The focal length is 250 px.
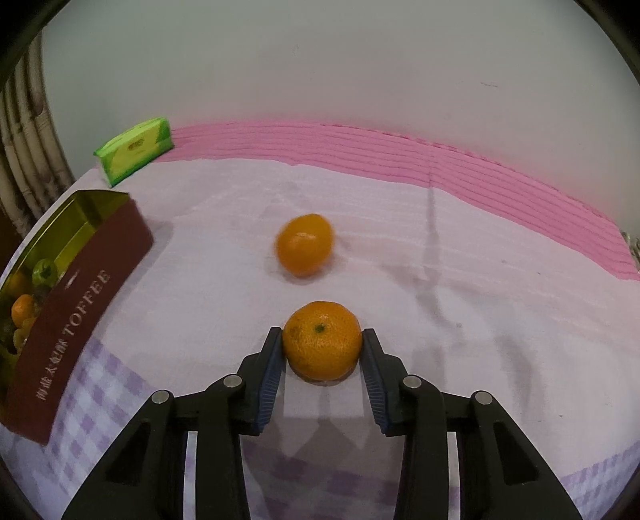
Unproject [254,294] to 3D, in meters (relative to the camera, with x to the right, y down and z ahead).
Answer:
(-0.041, 0.015, 0.150)

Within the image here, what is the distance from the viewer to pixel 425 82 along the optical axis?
0.809 ft

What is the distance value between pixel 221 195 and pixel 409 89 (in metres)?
0.29

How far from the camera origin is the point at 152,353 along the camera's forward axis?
0.12 meters

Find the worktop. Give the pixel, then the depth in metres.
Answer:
(480, 280), 0.149 metres

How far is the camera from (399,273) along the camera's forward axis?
15.6 cm

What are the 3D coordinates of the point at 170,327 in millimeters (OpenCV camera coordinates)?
(-95, 36, 132)

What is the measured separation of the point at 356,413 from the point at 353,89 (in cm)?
38.3

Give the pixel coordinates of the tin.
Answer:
(84, 288)

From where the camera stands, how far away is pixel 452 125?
0.913 feet

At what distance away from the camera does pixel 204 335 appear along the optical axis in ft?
0.43

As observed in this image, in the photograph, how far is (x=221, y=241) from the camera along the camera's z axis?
18.0 cm

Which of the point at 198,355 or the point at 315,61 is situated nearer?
the point at 198,355

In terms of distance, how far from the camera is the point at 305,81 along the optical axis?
29.6 centimetres

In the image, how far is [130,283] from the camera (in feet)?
0.51

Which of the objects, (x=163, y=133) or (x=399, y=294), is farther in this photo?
(x=163, y=133)

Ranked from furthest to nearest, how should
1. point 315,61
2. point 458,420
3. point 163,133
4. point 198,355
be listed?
point 163,133
point 315,61
point 198,355
point 458,420

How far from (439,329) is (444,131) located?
0.31 m

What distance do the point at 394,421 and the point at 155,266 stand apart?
191mm
